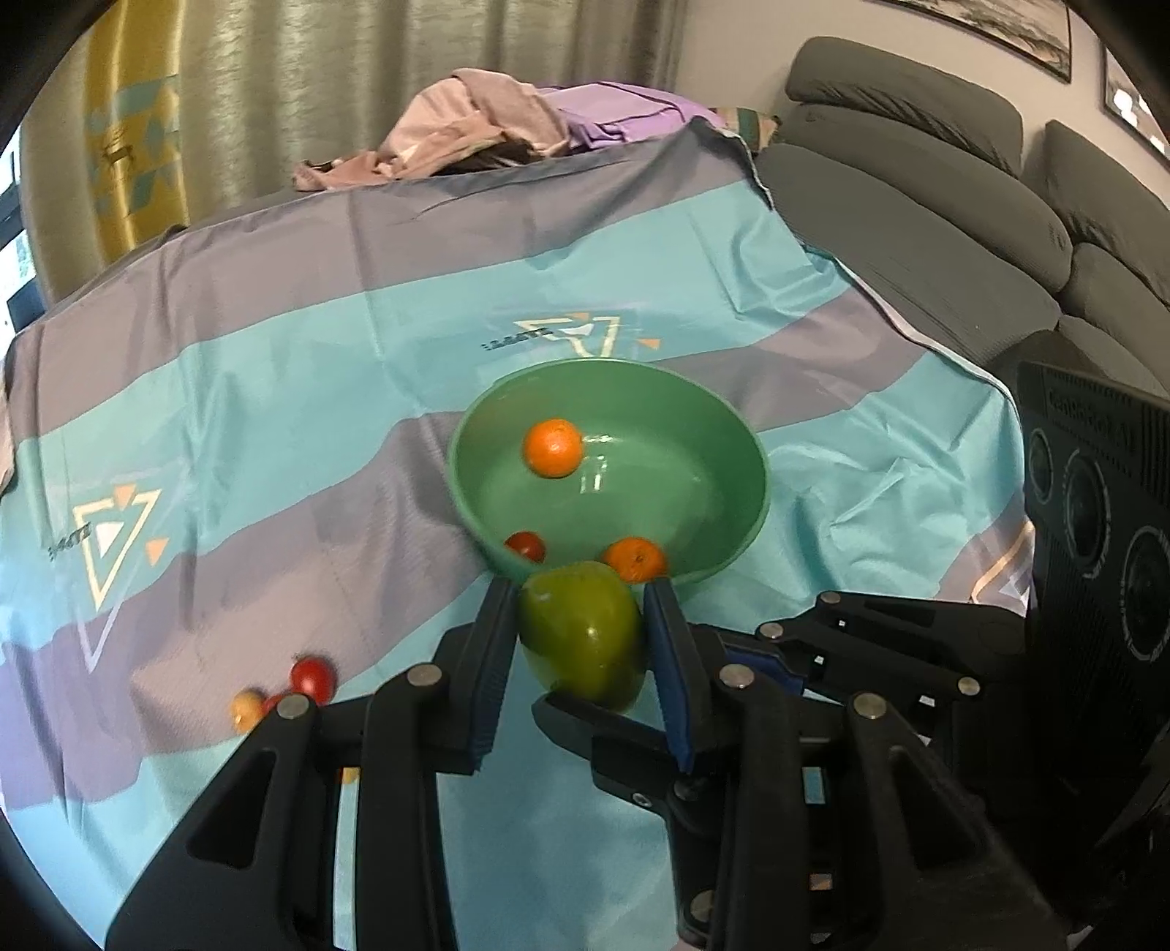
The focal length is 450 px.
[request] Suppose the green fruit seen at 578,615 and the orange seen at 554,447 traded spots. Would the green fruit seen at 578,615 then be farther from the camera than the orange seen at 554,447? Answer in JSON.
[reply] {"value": "yes"}
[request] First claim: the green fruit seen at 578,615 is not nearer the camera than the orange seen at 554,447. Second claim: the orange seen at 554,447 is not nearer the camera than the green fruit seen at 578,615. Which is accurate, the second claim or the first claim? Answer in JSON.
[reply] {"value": "the second claim"}
